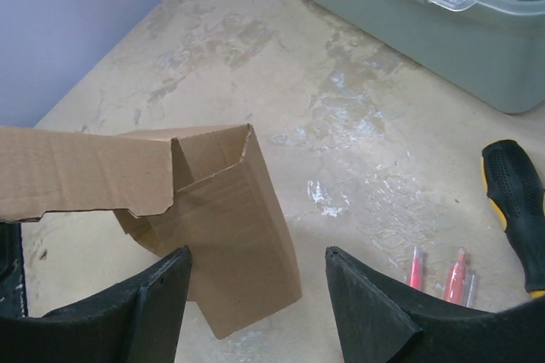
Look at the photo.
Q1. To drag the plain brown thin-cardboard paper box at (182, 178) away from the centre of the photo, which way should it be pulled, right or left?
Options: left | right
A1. left

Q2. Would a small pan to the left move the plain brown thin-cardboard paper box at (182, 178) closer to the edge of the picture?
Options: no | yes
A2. no

